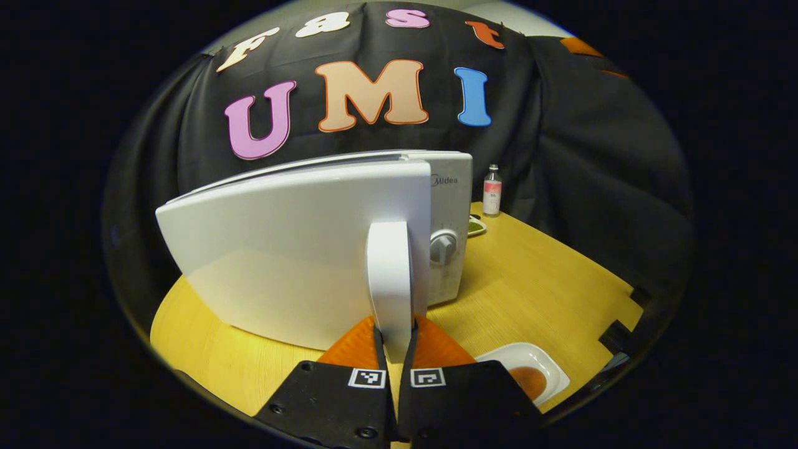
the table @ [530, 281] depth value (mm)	305
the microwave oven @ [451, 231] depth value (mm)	211
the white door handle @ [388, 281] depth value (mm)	90
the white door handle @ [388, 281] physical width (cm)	2.0
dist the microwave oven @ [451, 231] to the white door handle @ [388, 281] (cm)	13.7
